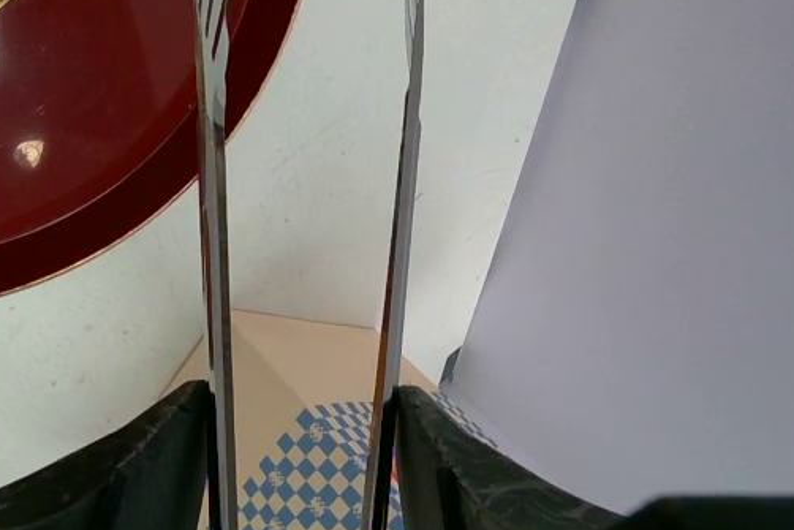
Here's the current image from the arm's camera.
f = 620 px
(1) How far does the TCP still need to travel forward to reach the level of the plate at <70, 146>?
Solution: 164 millimeters
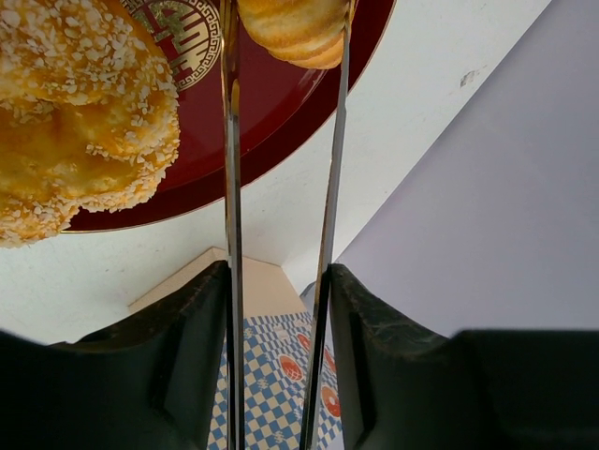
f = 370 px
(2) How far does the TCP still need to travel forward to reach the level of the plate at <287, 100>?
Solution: 195 millimeters
